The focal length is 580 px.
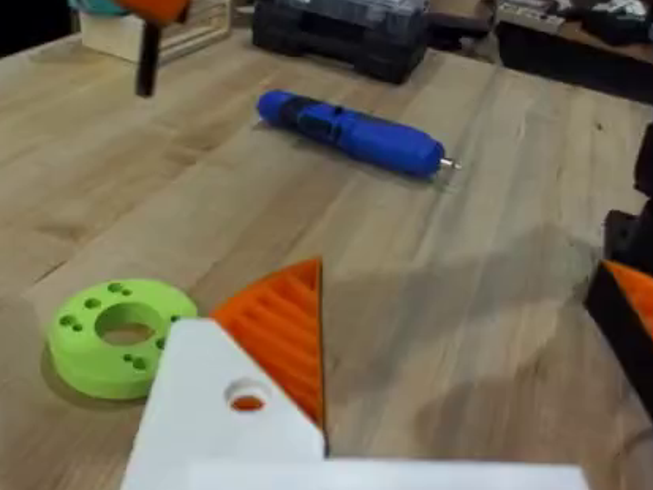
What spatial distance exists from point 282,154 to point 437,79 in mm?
352

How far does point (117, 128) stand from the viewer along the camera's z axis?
1.935 ft

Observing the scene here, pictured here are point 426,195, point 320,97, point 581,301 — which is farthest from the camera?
point 320,97

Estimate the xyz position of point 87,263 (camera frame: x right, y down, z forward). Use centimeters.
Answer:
(-17.5, 1.3, 41.9)

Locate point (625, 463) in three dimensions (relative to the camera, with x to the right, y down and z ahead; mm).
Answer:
(180, 132, 346)

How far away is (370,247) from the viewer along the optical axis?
19.14 inches

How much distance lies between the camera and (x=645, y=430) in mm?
369

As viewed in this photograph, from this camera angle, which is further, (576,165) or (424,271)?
(576,165)

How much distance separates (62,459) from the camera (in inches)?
11.61

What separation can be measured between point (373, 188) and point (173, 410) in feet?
1.502

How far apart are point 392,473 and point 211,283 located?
0.334 metres

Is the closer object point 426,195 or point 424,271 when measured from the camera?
point 424,271

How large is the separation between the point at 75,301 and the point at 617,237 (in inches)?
18.27

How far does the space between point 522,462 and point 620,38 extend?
1.816 metres

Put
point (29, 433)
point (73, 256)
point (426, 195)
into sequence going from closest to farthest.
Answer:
point (29, 433)
point (73, 256)
point (426, 195)

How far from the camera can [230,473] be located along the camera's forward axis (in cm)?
10.6

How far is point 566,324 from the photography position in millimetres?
442

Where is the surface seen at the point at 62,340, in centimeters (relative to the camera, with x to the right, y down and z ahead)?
(-15.4, 5.6, 33.1)

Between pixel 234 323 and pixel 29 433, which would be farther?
pixel 29 433

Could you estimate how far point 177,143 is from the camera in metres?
0.582

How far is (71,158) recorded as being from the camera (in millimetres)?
530

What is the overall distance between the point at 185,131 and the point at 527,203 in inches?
14.12

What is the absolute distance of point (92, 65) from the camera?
27.95 inches
